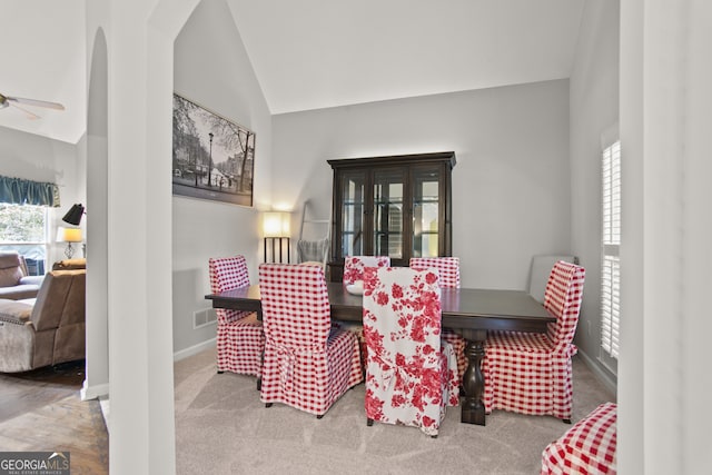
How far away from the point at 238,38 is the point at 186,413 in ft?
12.8

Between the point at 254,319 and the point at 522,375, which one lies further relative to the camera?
the point at 254,319

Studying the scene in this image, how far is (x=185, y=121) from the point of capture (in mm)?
3209

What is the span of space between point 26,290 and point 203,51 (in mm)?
4132

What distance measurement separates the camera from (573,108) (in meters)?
3.44

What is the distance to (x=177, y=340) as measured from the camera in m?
3.15

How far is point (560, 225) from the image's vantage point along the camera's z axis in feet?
11.8

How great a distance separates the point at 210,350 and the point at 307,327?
72.4 inches

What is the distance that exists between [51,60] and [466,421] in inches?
218

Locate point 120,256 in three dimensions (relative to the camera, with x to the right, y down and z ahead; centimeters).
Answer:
(-90, 7, 132)

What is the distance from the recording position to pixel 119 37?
132 cm

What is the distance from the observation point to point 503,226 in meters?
3.77

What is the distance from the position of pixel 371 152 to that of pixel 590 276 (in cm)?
264

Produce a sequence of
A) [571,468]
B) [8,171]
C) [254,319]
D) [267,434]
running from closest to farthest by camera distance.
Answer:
[571,468]
[267,434]
[254,319]
[8,171]

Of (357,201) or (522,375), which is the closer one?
(522,375)

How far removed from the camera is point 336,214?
3973 mm

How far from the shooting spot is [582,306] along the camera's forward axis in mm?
3100

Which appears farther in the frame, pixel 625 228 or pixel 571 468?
pixel 571 468

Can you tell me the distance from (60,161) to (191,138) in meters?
3.97

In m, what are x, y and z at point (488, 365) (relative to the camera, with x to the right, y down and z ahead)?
(0.83, 0.80, 2.15)

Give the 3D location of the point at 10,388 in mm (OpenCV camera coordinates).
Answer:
(-2560, 1121, 2553)

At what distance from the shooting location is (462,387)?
2307 mm

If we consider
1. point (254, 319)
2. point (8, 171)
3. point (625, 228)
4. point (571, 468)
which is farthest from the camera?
point (8, 171)
